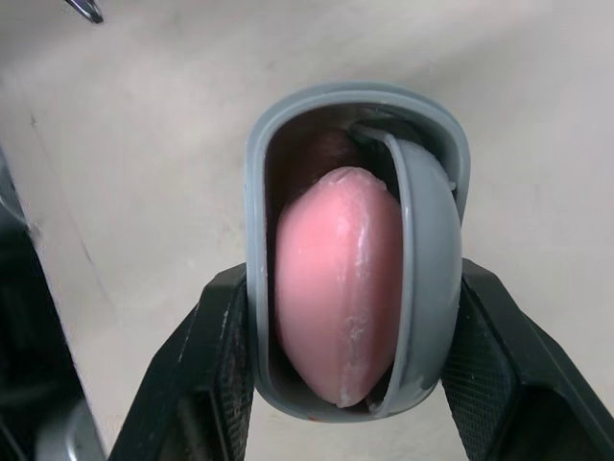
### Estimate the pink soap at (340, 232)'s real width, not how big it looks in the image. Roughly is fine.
~22 mm

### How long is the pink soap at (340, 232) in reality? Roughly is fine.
~44 mm

